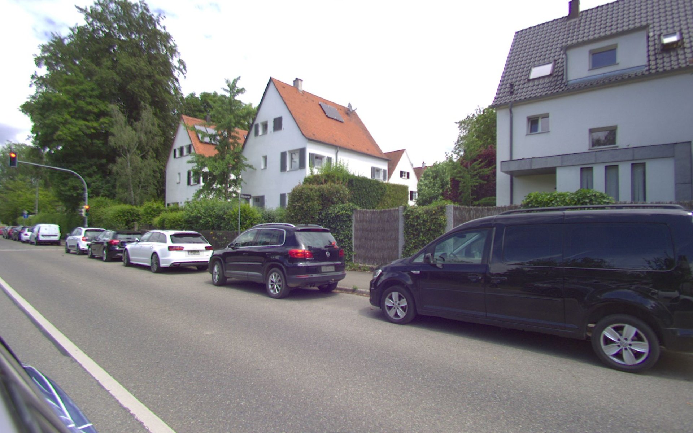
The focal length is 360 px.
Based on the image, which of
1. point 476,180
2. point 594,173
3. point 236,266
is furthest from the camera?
point 476,180

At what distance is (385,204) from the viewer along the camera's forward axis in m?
16.6

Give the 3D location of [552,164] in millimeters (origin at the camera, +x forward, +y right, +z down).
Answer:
(13543, 7934, -1859)

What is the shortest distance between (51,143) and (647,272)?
1748 inches

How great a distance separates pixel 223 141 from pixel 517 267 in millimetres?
24416

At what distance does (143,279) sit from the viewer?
10957mm

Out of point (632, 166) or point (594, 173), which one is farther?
point (594, 173)

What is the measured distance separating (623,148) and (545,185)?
2.91m

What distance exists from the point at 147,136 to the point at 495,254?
37108 millimetres

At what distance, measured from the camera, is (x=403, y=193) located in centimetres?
1784

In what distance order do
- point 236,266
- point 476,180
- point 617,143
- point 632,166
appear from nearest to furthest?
1. point 236,266
2. point 632,166
3. point 617,143
4. point 476,180

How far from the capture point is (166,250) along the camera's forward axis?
39.4 feet

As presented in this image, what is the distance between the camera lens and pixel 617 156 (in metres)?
12.2

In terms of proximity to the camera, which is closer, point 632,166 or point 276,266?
point 276,266

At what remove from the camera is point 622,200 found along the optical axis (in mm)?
7634

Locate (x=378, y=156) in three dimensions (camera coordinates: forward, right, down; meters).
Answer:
(29.19, 2.99, -4.62)

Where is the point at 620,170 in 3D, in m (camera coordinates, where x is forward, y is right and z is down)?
(12.25, 9.52, -1.49)

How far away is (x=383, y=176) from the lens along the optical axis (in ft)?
97.6

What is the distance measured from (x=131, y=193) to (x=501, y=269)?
37.2 meters

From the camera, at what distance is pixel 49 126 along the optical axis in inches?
1280

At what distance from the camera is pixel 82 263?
15.5m

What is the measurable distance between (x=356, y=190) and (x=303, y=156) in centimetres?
974
